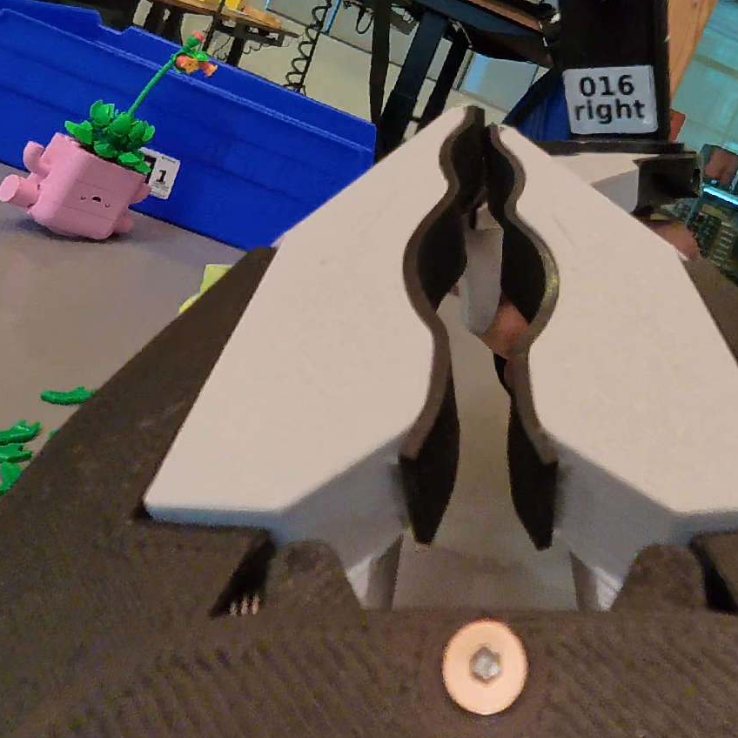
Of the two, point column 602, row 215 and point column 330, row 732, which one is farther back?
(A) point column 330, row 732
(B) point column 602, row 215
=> B
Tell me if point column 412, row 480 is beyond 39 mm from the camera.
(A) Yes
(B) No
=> A
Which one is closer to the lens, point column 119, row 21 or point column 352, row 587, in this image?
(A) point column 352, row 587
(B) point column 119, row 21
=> A
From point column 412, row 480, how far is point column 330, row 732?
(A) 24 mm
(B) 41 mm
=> A
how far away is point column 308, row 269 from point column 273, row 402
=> 22 mm
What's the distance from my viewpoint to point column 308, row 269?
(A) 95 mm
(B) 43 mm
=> A
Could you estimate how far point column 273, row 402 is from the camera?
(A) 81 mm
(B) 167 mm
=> A
